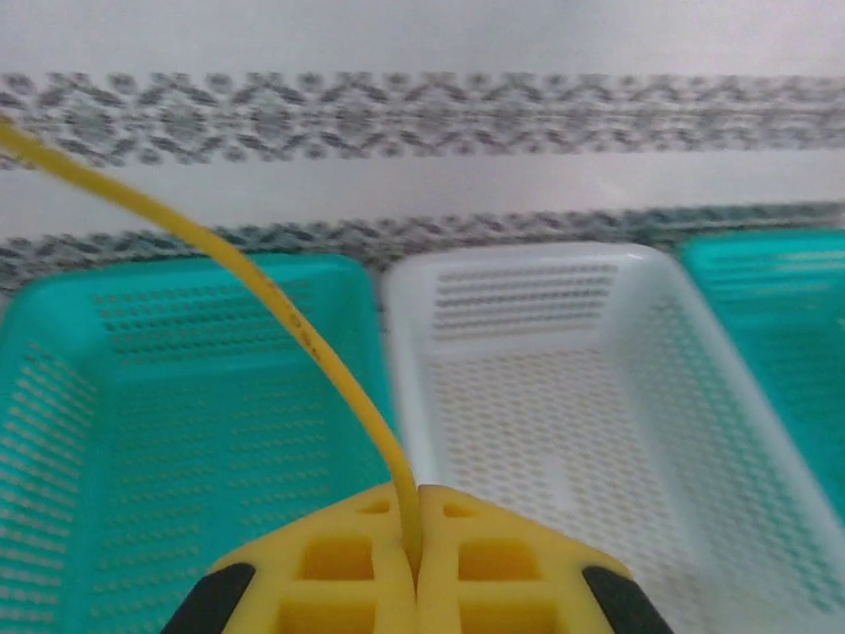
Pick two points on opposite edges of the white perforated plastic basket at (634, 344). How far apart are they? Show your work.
Real size ≈ 27.4 cm
Opposite edges: (403, 438), (788, 438)
Apparent size = 788 − 403 = 385 px
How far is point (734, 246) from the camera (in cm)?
48.7
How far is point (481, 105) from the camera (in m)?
0.39
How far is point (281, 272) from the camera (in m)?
0.42
